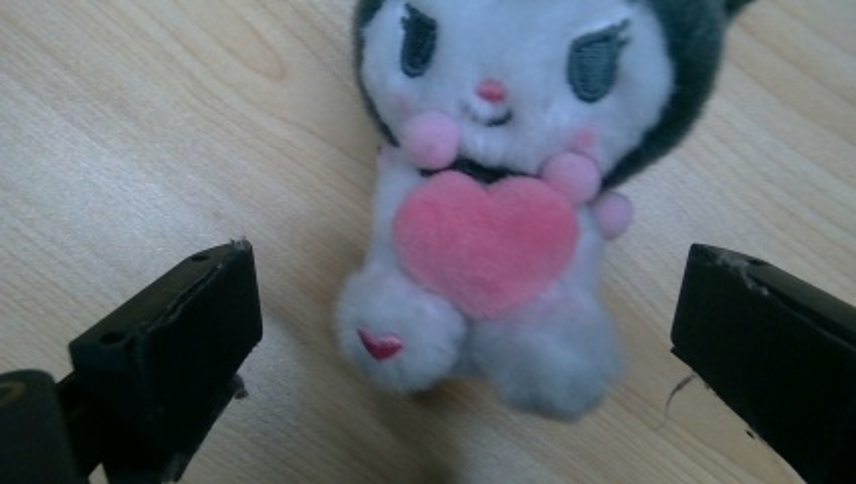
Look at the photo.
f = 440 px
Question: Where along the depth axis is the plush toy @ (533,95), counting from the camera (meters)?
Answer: 0.073 m

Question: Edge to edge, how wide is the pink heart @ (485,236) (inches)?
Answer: 1.1 in

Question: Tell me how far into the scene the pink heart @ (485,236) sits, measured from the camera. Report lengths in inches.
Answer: 2.8 in

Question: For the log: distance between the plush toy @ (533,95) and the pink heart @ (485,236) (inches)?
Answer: 1.0 in

